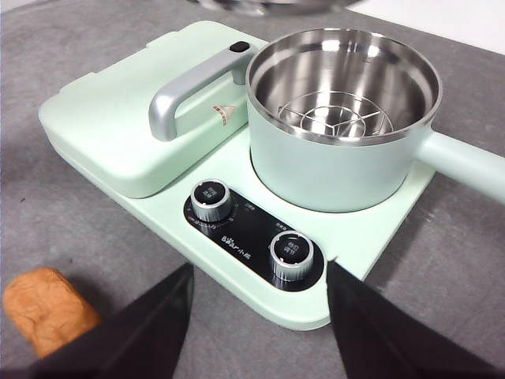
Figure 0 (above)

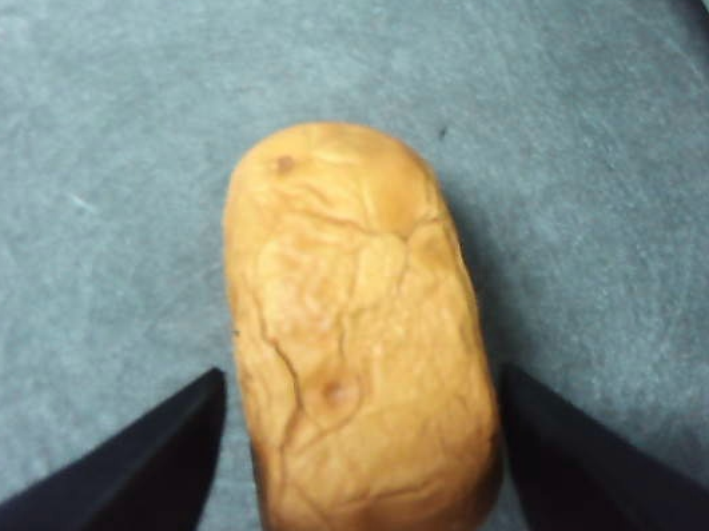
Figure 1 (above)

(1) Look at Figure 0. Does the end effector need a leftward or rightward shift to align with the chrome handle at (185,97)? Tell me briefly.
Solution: Should be left.
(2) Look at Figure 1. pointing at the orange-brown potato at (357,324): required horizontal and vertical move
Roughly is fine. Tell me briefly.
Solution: Shift 0 inches left and 1 inch up.
